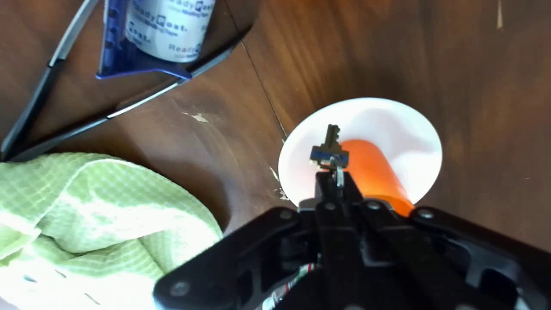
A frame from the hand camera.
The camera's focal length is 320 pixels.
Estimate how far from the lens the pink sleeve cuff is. I don't see the pink sleeve cuff anywhere in the frame.
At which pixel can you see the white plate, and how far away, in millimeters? (365,120), 269 mm
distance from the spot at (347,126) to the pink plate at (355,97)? I don't see any pink plate in this image.
